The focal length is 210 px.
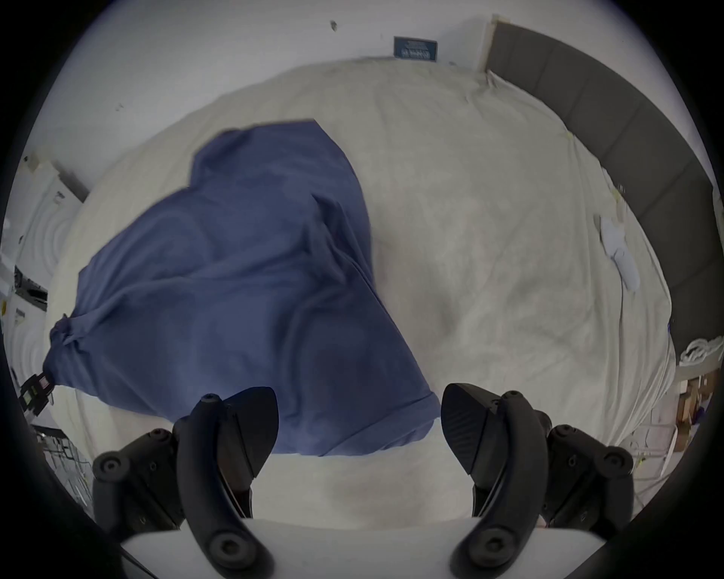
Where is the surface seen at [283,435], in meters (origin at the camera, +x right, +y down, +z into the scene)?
(-0.062, 0.114, 0.136)

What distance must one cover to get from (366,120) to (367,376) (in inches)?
13.30

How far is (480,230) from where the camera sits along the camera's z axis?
18.9cm

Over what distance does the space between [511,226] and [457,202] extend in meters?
0.068

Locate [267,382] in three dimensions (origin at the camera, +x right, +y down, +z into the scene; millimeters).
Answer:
(-77, 75, 154)

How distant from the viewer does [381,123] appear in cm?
25.4

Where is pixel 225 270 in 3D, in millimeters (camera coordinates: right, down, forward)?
(-125, -18, 170)

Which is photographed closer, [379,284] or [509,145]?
[379,284]

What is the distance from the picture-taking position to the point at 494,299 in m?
0.168

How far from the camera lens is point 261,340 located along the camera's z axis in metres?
0.153

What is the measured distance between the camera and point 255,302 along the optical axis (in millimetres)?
161

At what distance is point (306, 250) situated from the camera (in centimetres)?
17.1

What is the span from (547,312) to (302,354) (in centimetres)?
23.1

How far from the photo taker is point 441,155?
0.742ft

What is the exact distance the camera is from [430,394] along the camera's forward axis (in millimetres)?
167

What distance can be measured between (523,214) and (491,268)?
10.0cm

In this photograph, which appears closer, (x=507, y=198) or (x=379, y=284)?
(x=379, y=284)

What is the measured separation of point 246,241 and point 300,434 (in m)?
0.172

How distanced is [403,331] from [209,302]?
6.86 inches

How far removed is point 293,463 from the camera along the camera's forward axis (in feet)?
0.425

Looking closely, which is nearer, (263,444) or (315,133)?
(263,444)

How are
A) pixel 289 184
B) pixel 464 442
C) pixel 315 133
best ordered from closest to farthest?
1. pixel 464 442
2. pixel 289 184
3. pixel 315 133

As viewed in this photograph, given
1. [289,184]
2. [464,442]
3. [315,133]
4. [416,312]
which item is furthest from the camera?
[315,133]
